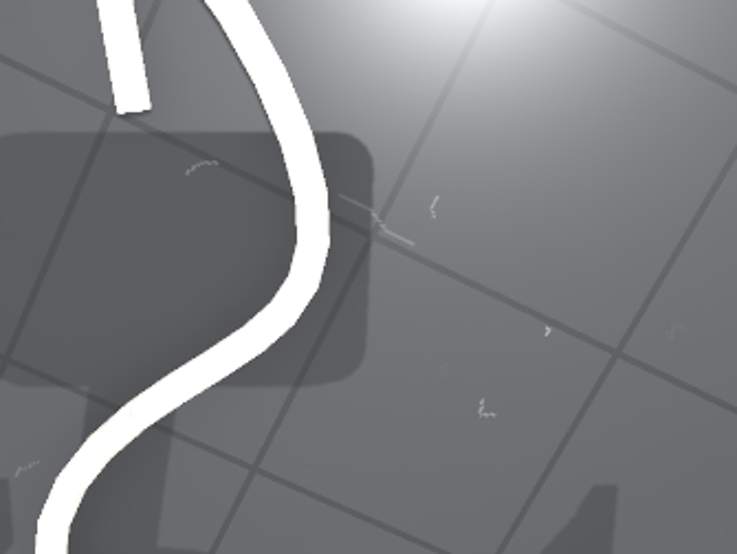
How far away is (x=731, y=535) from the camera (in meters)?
0.151

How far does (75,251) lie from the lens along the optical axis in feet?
0.437

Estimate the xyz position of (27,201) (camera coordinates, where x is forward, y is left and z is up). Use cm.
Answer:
(13.1, 5.8, 1.3)

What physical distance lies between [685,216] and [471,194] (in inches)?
1.44

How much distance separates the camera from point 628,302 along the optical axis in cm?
13.9

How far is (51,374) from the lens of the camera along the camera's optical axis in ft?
0.454

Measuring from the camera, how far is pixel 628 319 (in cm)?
14.0

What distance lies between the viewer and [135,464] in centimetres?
14.3

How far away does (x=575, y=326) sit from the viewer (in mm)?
140

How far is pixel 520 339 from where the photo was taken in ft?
0.459

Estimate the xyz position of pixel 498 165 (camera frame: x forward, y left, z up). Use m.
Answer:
(0.132, -0.022, 0.019)

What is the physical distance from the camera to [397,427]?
0.470 ft

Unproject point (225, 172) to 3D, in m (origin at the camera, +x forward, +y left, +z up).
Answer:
(0.131, 0.024, 0.018)
